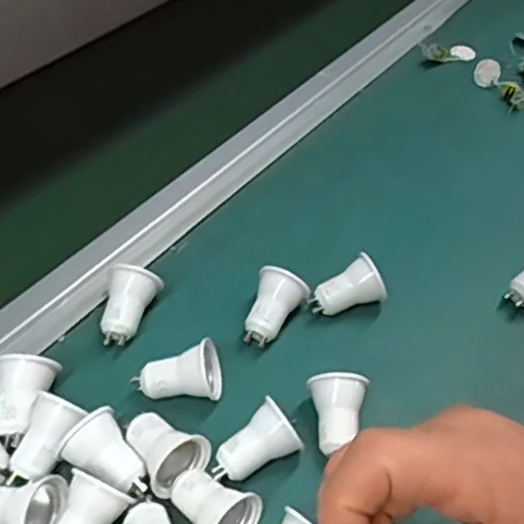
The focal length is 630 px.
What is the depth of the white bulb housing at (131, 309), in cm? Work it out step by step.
Endpoints: (139, 266), (120, 345)
Physical size ≈ 4.9 cm
Apparent size = √((139 - 120)² + (345 - 266)²) = 81 px
Depth = focal length × physical size / apparent size = 630 × 4.9 / 81 = 38.1 cm
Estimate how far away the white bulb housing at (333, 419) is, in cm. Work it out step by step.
Endpoints: (329, 372), (329, 456)
Physical size ≈ 4.5 cm
Apparent size = 456 - 372 = 84 px
Depth = focal length × physical size / apparent size = 630 × 4.5 / 84 = 33.8 cm
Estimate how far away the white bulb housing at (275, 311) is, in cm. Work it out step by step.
Endpoints: (284, 268), (261, 347)
Physical size ≈ 5.0 cm
Apparent size = √((284 - 261)² + (347 - 268)²) = 82 px
Depth = focal length × physical size / apparent size = 630 × 5.0 / 82 = 38.4 cm
